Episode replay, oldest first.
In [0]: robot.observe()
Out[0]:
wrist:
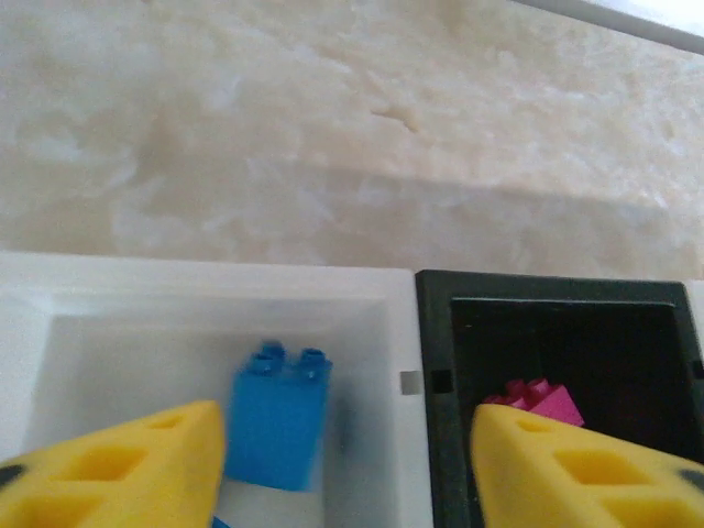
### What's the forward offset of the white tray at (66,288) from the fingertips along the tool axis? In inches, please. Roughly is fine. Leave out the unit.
1

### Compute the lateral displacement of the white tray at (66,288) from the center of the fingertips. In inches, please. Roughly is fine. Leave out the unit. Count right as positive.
-3

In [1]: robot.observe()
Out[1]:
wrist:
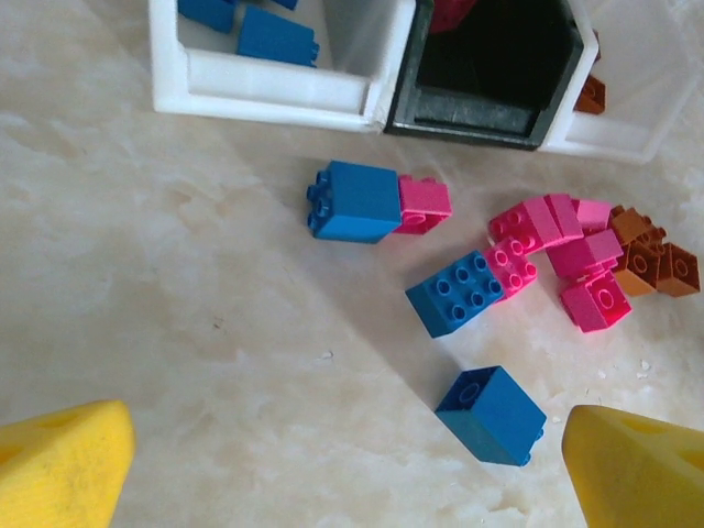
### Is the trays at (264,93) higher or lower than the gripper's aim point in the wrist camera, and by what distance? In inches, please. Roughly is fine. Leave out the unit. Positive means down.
-2

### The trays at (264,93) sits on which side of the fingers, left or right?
left

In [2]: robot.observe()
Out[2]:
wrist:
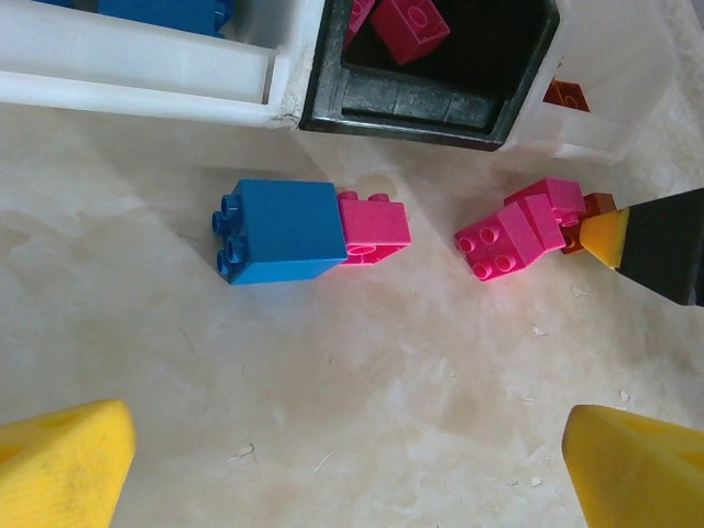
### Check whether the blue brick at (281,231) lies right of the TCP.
No

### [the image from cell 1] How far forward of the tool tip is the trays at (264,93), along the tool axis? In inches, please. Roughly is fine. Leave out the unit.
6

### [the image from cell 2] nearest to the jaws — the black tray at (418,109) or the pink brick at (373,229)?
pink brick

